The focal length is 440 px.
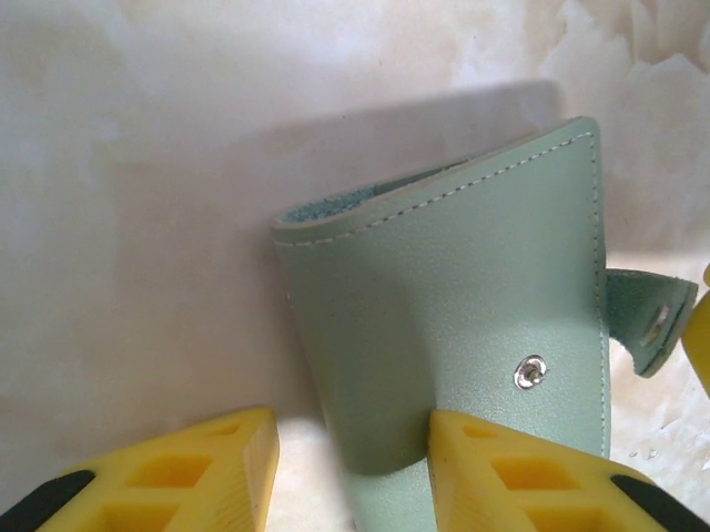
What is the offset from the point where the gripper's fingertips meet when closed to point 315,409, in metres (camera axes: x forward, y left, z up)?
(0.004, 0.008, 0.003)

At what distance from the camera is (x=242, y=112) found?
0.073 m

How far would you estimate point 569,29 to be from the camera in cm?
9.8

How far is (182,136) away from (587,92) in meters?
0.095

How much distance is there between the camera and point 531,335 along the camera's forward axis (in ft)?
0.327

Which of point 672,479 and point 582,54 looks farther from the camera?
point 672,479

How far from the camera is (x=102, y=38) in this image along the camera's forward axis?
6.1 cm

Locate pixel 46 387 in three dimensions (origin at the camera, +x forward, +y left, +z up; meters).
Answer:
(0.072, 0.050, -0.020)

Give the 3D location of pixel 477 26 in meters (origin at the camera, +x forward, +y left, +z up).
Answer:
(0.087, -0.026, 0.049)

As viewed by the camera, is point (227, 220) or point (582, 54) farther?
point (582, 54)

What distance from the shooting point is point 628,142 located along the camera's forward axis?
0.118 meters

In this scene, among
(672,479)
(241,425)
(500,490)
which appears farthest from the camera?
(672,479)

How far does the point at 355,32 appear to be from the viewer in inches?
3.03

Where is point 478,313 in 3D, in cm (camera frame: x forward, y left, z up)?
(9.0, -2.7, -0.9)

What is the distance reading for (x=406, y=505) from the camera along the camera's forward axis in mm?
98

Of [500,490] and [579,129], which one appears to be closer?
[500,490]

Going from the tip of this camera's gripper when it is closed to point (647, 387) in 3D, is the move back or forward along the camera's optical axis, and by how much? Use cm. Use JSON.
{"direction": "forward", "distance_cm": 7.0}

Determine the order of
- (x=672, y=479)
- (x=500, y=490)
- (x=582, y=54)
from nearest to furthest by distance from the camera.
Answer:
1. (x=500, y=490)
2. (x=582, y=54)
3. (x=672, y=479)

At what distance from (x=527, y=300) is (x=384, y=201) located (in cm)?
4.4

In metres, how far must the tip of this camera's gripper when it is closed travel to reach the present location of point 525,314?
0.046

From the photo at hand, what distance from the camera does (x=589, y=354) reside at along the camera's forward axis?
11.2 centimetres

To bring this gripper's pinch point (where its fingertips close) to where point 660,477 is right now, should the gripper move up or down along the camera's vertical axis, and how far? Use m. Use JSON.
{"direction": "down", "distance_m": 0.059}

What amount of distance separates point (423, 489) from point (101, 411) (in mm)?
69

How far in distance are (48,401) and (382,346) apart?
58 mm

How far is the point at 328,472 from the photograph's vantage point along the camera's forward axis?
105 mm
